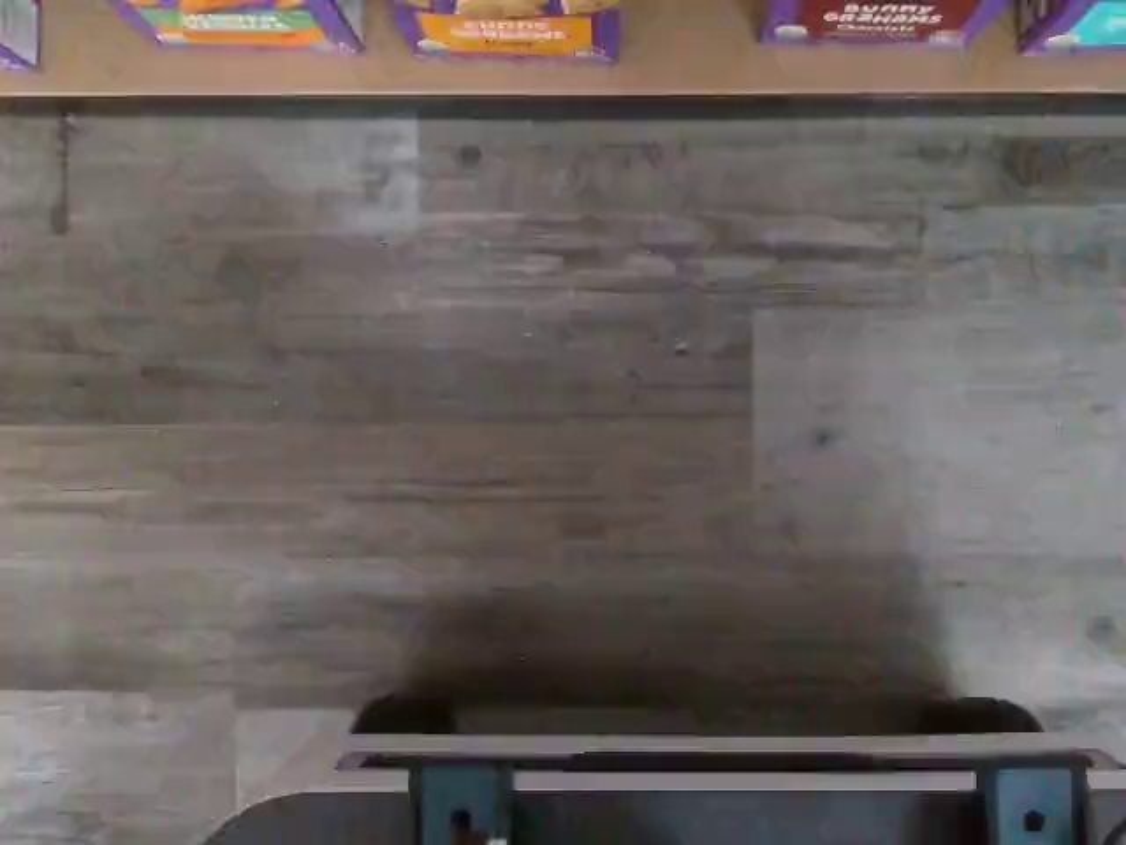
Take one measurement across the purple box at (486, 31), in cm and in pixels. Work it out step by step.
Real size ≈ 13.6 cm
Endpoints: (403, 31), (620, 31)
Size in pixels = 620 − 403 = 217 px
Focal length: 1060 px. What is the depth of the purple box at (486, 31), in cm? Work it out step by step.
Distance from the camera = focal length × real size ÷ size in pixels = 1060 × 13.6 ÷ 217 = 66.4 cm
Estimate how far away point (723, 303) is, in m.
0.79
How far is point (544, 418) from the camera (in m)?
0.79
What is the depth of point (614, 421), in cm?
79.1
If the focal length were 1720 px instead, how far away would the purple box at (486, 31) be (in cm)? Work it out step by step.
Distance from the camera = focal length × real size ÷ size in pixels = 1720 × 13.6 ÷ 217 = 107.8 cm
